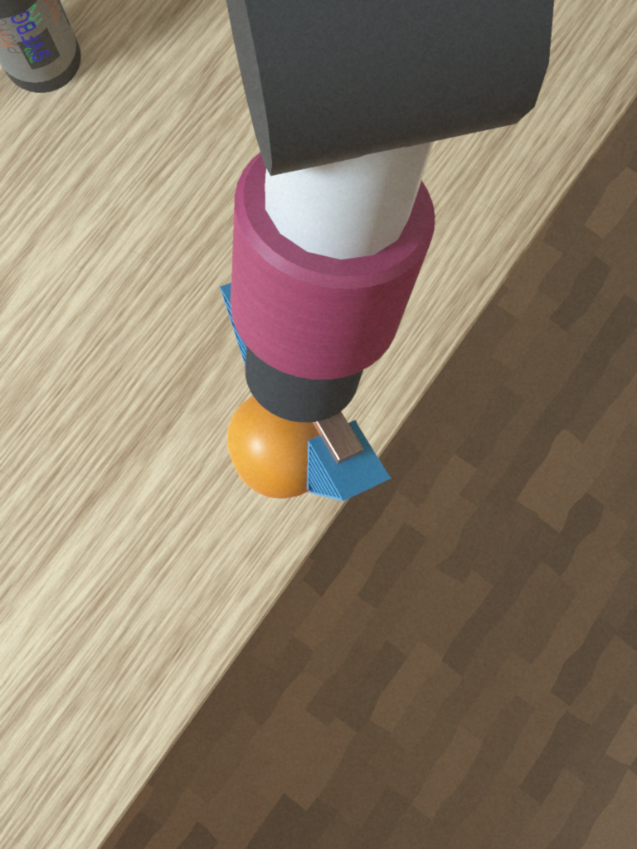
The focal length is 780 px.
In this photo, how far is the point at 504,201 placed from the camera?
0.624 m

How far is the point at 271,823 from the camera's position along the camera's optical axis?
1.404 meters

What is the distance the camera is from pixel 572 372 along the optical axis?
5.031ft

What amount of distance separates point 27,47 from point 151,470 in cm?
31.9

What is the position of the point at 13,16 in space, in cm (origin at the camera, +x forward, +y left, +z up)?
(53.1, 20.7, 27.8)

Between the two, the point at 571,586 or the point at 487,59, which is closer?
the point at 487,59

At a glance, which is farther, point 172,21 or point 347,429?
point 172,21

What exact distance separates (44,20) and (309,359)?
1.336ft

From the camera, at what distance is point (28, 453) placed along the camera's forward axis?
584 millimetres

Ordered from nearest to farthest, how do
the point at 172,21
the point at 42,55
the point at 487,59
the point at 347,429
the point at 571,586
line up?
the point at 487,59 < the point at 347,429 < the point at 42,55 < the point at 172,21 < the point at 571,586

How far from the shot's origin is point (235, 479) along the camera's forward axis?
587mm

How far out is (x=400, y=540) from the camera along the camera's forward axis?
4.849ft

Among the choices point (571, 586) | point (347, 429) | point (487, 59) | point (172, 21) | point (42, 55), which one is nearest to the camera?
point (487, 59)

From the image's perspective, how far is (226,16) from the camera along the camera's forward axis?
25.04 inches

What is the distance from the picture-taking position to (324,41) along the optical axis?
0.602 ft

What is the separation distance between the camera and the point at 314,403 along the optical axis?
1.156ft

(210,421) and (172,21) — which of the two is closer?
(210,421)

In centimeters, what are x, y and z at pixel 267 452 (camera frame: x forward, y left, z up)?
(41.8, 2.7, -1.5)

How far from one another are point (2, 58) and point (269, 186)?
0.436 metres

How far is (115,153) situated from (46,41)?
0.292 feet

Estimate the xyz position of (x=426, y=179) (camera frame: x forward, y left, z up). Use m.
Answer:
(0.624, -0.086, 0.196)

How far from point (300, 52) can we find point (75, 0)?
1.810ft

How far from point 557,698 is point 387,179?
1414 millimetres
